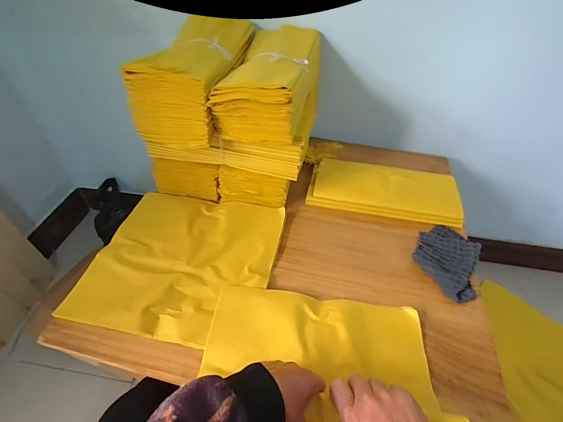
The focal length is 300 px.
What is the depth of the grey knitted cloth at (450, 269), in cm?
55.4
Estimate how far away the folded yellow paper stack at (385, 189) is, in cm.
65.3
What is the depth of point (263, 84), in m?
0.550
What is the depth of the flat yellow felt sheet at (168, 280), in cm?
54.7
